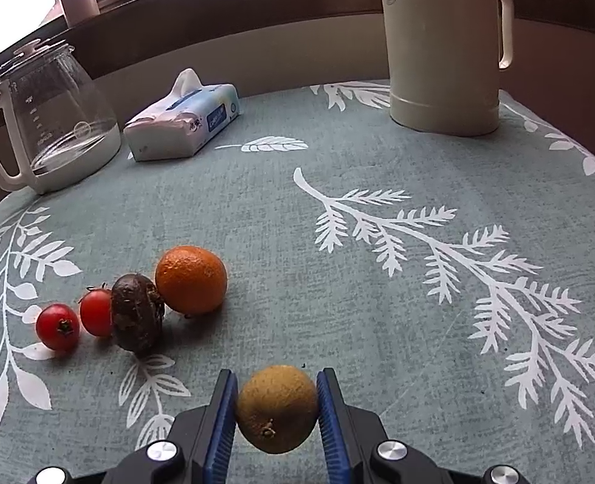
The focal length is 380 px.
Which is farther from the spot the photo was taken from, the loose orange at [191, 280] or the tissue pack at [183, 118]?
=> The tissue pack.
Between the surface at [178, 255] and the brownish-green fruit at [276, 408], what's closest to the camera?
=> The brownish-green fruit at [276, 408], I think.
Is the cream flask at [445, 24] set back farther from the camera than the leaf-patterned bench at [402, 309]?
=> Yes.
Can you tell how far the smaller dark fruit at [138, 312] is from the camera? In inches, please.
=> That's 6.9 inches.
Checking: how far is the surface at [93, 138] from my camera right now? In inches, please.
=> Estimated at 17.1 inches.
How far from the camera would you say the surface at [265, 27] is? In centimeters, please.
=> Roughly 54.6 centimeters.
